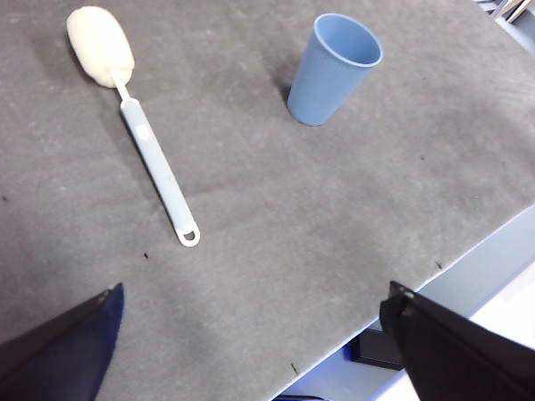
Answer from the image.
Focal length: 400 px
Q: Drawing a vertical line through the grey handle, how many of the cup and the grey handle lie strictly to its right in the picture: one or none?
A: one
Q: After a quarter turn clockwise of the image, which of the grey handle or the cup lies closer to the right edge?
A: the cup
Q: If the image is given a quarter turn clockwise, would the cup end up below or above the grey handle?
A: below
